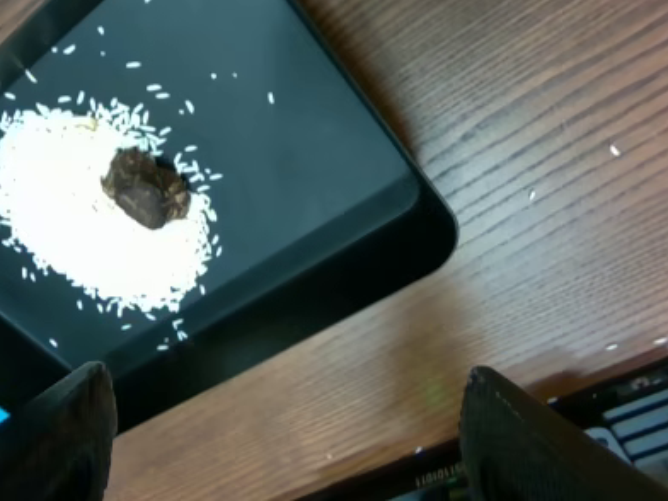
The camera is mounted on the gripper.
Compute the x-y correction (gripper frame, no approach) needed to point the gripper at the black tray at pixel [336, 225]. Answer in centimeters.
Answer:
Right: 2.6 cm and down: 6.4 cm.
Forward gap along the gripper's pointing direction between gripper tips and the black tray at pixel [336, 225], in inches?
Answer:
Around 7.2 in.
